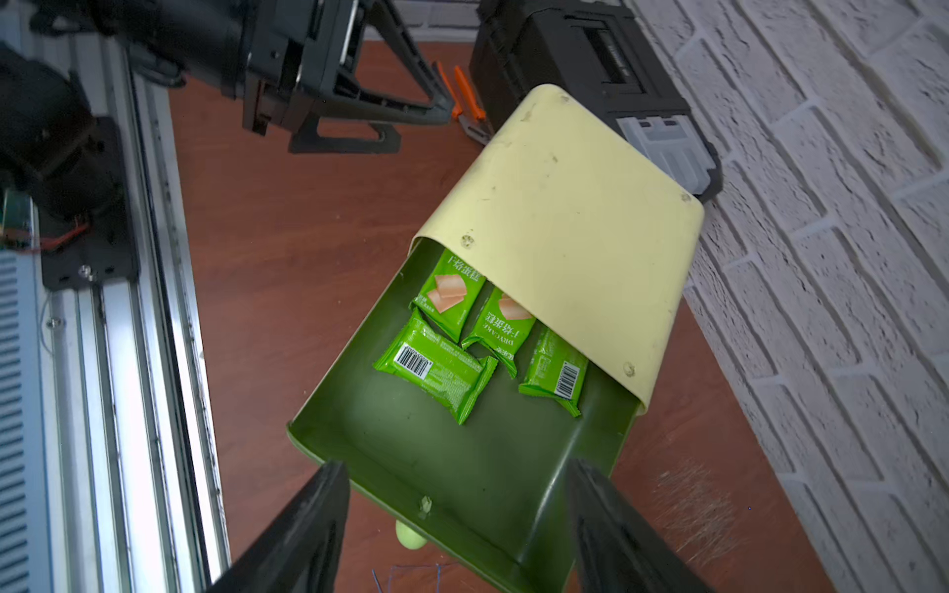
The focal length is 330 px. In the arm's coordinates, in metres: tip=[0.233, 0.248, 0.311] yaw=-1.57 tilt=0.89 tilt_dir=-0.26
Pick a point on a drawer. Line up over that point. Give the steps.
Drawer: pixel (463, 483)
Going straight down, the gripper lands at: (391, 453)
Gap right in the picture ≈ 0.054 m
Gap up in the picture ≈ -0.020 m
Picture right, in the arm's axes = (cos(yaw), sin(yaw)) = (cos(-1.57), sin(-1.57)) = (0.001, -1.000)
Picture up, in the arm's axes = (-sin(yaw), cos(yaw)) = (1.000, 0.001)
Move = gap right × picture right + gap up × picture up = 0.054 × (0.001, -1.000) + (-0.020) × (1.000, 0.001) = (-0.020, -0.054) m
Target = tip + move = (0.233, 0.248) + (-0.020, -0.054) = (0.213, 0.194) m
Distance to move = √((-0.020)² + (-0.054)²) = 0.058 m
Lined up before moving (within 0.02 m)? 0.058 ≥ 0.02, so no
